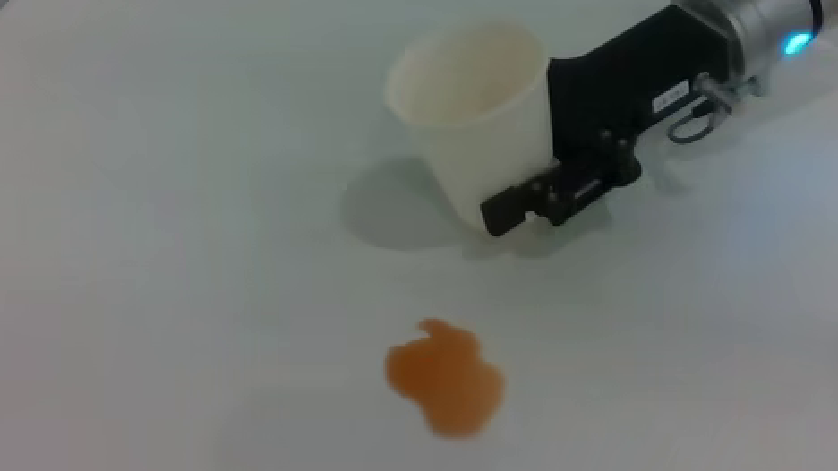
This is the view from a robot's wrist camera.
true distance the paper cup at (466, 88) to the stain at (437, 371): 5.3 in
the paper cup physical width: 2.7 in
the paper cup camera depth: 20.2 in
